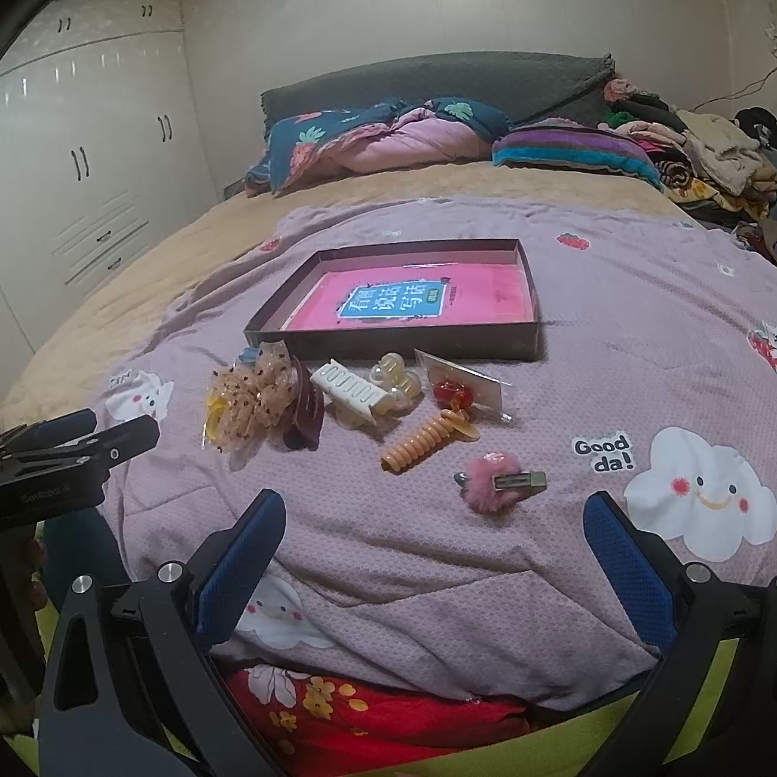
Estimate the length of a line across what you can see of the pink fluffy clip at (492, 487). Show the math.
Physical size ~ 3.9 cm
Opposite edges: (492, 452), (492, 513)
Size in pixels = 513 - 452 = 61 px
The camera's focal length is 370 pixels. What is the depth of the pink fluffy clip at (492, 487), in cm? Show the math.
Depth = focal length * physical size / size in pixels = 370 * 3.9 / 61 = 23.7 cm
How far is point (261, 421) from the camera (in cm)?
28.3
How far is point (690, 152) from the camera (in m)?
1.123
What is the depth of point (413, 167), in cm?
126.0
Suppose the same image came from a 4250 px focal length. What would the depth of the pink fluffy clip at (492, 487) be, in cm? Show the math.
Depth = focal length * physical size / size in pixels = 4250 * 3.9 / 61 = 271.7 cm
